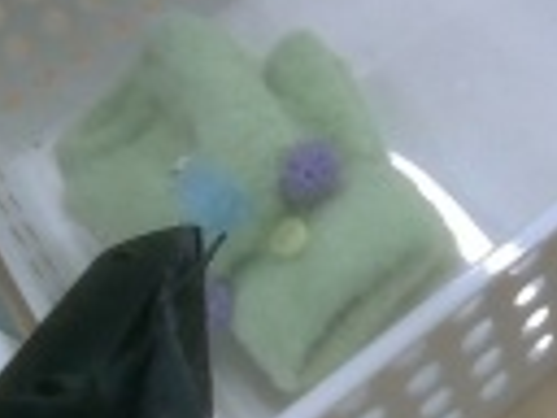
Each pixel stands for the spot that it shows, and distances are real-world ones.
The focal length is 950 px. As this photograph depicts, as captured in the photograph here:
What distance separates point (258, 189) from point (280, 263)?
2.1 centimetres

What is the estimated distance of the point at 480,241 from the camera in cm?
27.1

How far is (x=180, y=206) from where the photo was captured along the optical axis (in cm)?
25.4

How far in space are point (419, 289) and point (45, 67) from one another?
0.542 ft

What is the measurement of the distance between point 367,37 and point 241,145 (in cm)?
10.2

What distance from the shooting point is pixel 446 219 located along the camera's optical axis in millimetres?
279

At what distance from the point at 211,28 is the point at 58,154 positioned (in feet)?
0.194

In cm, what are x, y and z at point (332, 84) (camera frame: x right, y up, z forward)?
(1.6, 3.6, 27.2)

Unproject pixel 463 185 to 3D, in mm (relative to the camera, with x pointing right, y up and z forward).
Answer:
(57, 7, 284)

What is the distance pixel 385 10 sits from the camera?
334 millimetres

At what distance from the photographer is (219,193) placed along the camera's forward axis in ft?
0.810

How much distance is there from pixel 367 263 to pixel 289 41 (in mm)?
81

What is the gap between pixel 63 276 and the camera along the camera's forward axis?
294 mm

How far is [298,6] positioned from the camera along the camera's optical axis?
351mm

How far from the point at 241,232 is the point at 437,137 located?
0.269ft

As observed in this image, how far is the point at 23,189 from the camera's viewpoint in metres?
0.339

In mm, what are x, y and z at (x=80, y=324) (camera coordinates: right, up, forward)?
(-15, -9, 77)

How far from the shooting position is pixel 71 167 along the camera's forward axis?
283mm
